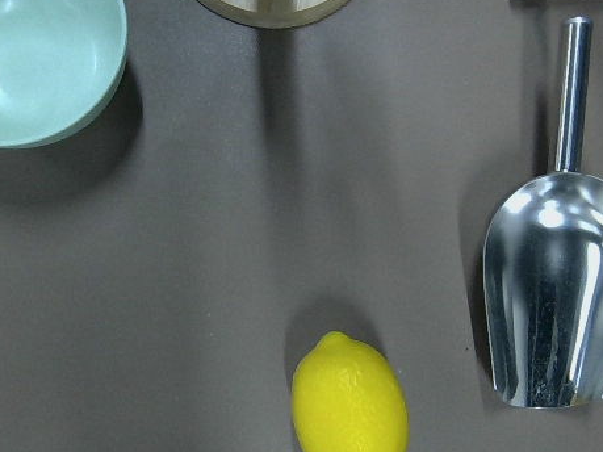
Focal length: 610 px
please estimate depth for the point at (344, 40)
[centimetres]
41.2 centimetres.
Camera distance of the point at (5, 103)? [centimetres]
38.4 centimetres.
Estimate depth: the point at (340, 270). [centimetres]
39.0 centimetres.
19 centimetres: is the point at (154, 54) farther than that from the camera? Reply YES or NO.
YES.
